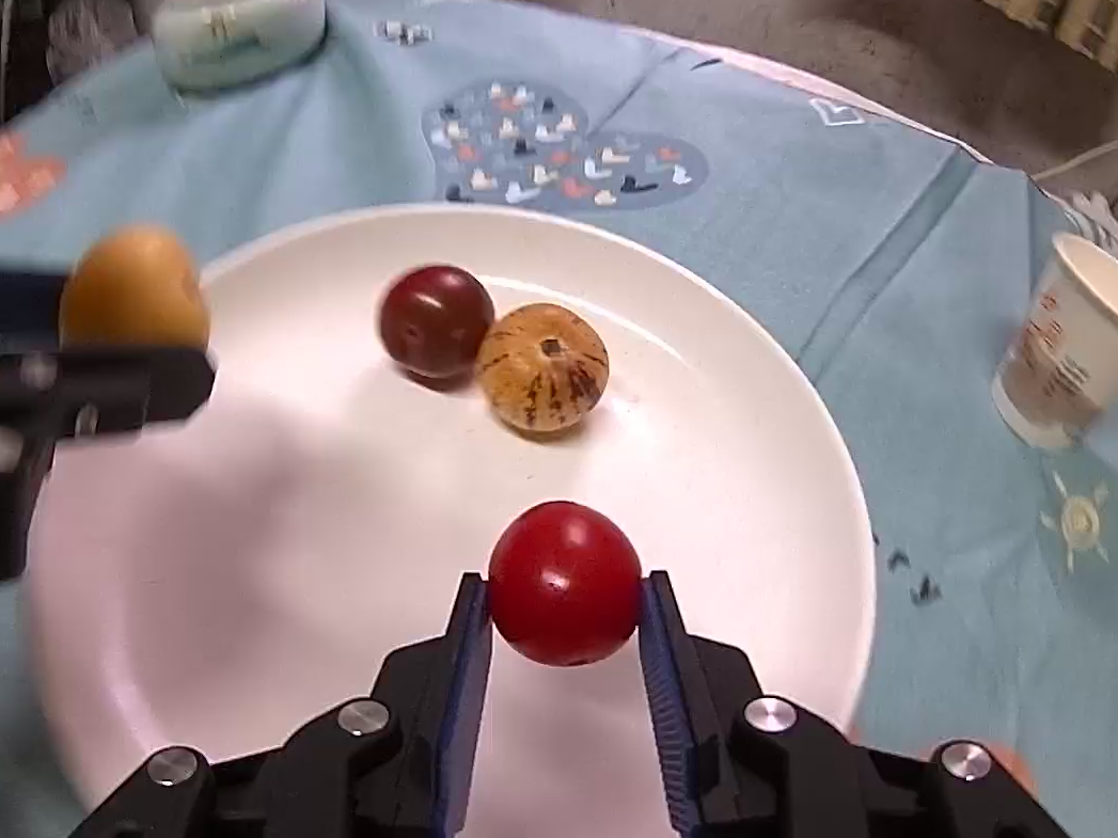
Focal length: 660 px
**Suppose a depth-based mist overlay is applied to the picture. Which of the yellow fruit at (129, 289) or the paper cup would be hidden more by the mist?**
the paper cup

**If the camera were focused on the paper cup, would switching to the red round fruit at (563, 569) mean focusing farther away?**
no

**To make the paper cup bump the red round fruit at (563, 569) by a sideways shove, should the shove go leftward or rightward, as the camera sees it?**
leftward

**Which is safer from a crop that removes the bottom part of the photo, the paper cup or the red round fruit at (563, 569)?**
the paper cup

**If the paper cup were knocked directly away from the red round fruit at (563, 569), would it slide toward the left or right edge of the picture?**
right

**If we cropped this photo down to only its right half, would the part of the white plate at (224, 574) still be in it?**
no

